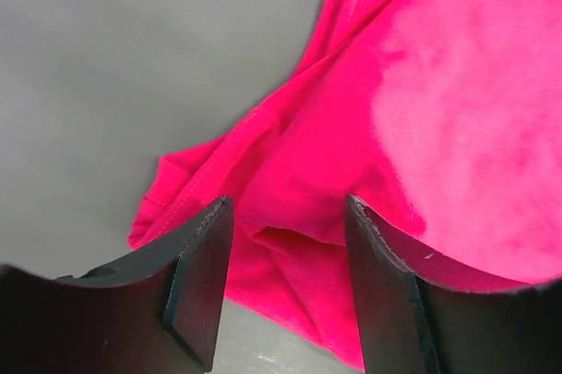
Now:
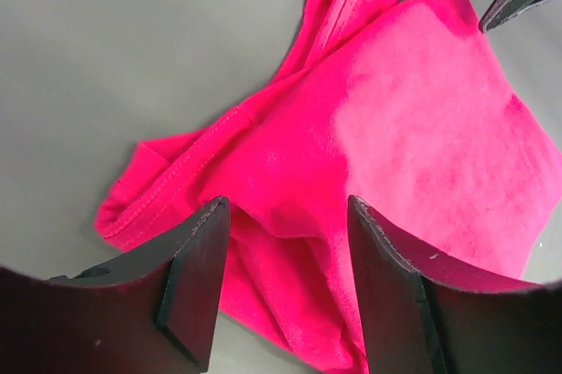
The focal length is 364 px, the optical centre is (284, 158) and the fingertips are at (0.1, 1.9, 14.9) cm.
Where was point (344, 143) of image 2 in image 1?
[384, 134]
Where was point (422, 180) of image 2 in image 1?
[480, 166]
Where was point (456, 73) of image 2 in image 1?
[526, 28]
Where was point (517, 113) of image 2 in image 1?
out of view
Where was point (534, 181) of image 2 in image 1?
out of view
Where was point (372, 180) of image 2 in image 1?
[420, 172]
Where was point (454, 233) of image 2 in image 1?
[526, 227]
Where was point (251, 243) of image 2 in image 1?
[289, 251]
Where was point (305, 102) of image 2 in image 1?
[333, 94]
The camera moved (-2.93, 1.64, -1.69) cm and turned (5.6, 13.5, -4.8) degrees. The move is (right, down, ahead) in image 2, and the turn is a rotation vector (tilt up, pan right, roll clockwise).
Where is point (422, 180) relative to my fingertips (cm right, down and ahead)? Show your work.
Same point in image 1: (480, 166)
Lens distortion: small
With the camera's turn undone = (480, 166) rotated by (-5.6, -13.5, 4.8) degrees = (379, 211)
Shift in x = 379 - 422 = -43 px
Pixels from centre = 379 - 284 = 95 px
Depth = (focal length × move right - pixels from centre × move ahead) / shift = (364 × (-2.93) - 95 × (-1.69)) / (-43) = (-1066.52 - (-160.55)) / (-43) = -905.97 / (-43) = 21.1 cm
Right of the camera = (x - centre x) × depth / focal length = (422 - 284) × 21.1 / 364 = 8.0 cm
Down from the camera = (y - centre y) × depth / focal length = (180 - 158) × 21.1 / 364 = 1.3 cm
From the fingertips = (right, down, depth) - fingertips = (8.0, 1.3, 21.1) - (0.1, 1.9, 14.9) = (7.9, -0.6, 6.2) cm
Would the fingertips close on that exact spot? no
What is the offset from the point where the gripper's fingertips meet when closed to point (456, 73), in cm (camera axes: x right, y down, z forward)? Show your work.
Same point in image 1: (526, 28)
Lens distortion: small
With the camera's turn undone = (526, 28) rotated by (-5.6, -13.5, 4.8) degrees = (420, 94)
Shift in x = 420 - 456 = -36 px
Pixels from centre = 420 - 284 = 136 px
Depth = (focal length × move right - pixels from centre × move ahead) / shift = (364 × (-2.93) - 136 × (-1.69)) / (-36) = (-1066.52 - (-229.84)) / (-36) = -836.68 / (-36) = 23.2 cm
Right of the camera = (x - centre x) × depth / focal length = (456 - 284) × 23.2 / 364 = 11.0 cm
Down from the camera = (y - centre y) × depth / focal length = (73 - 158) × 23.2 / 364 = -5.4 cm
From the fingertips = (right, down, depth) - fingertips = (11.0, -5.4, 23.2) - (0.1, 1.9, 14.9) = (10.9, -7.3, 8.3) cm
Would the fingertips close on that exact spot? no
